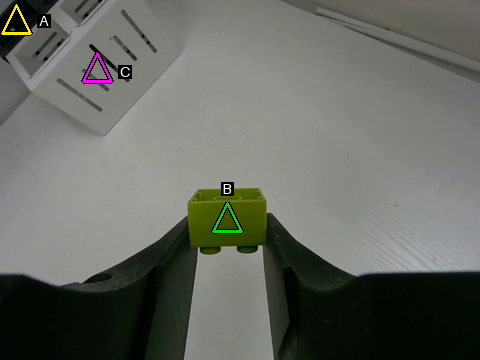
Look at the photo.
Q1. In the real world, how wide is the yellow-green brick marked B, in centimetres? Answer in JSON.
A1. {"value_cm": 3.2}

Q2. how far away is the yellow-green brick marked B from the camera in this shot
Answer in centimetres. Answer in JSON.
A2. {"value_cm": 12.1}

